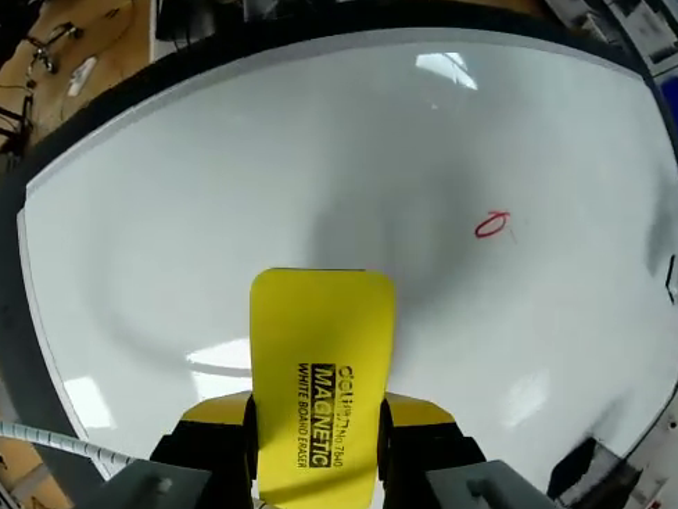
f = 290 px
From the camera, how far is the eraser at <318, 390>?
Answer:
3.4 in
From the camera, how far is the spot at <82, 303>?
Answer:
6.1 in
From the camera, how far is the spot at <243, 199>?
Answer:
6.5 in
